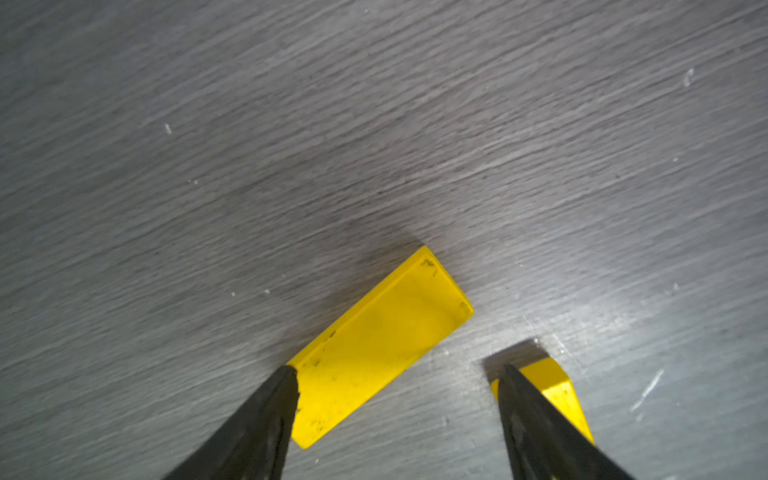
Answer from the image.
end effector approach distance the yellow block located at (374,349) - 0.4 inches
